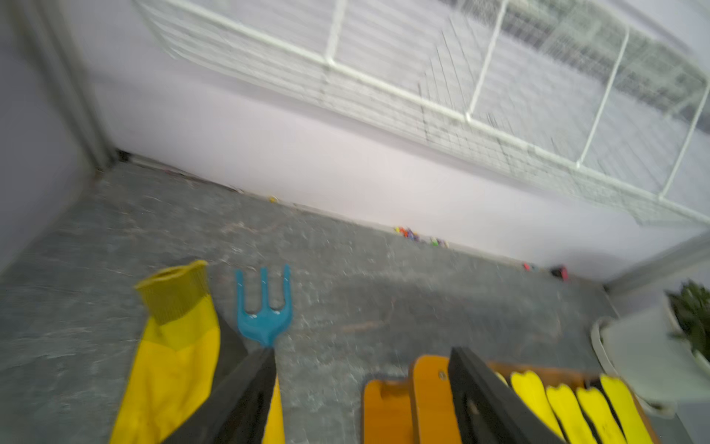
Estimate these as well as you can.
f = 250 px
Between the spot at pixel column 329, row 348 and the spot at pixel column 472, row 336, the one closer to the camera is the spot at pixel column 329, row 348.
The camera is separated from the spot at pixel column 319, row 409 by 30.6 cm.
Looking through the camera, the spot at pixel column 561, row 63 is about 31.3 cm away.
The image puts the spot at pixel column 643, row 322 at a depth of 46.1 cm.
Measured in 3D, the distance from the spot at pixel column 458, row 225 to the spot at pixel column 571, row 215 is 22.1 cm.
